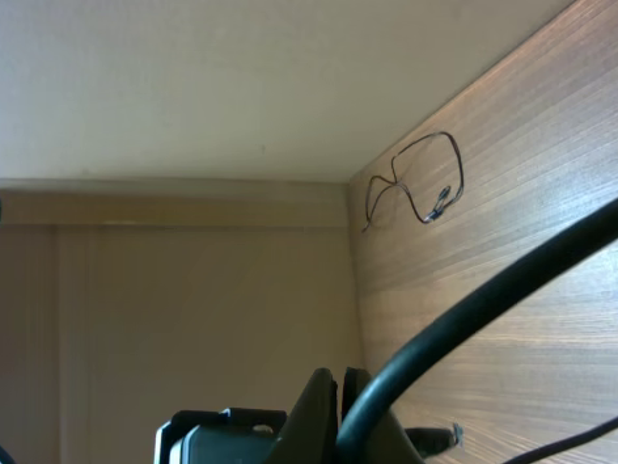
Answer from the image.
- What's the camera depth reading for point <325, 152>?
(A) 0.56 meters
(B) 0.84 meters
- (B) 0.84 meters
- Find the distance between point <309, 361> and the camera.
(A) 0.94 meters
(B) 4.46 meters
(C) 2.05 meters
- (A) 0.94 meters
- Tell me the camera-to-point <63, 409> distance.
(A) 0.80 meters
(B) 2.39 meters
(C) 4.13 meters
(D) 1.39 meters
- (A) 0.80 meters
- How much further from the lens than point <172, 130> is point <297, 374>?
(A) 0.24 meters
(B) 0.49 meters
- (A) 0.24 meters
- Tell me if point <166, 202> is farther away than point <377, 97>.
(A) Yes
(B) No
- (A) Yes
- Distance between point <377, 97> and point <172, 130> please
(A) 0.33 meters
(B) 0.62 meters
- (A) 0.33 meters
